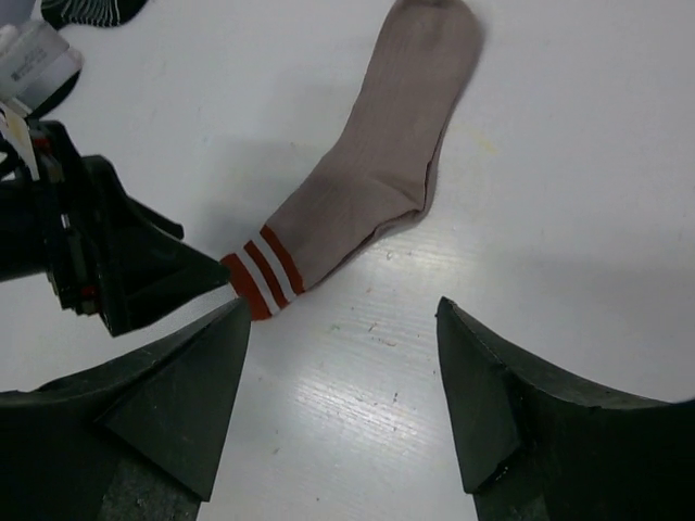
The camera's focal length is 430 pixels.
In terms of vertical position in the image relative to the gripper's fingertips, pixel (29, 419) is further down.
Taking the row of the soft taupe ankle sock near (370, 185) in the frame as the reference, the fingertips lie below it.
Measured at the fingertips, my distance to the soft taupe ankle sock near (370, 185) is 20.3 centimetres.
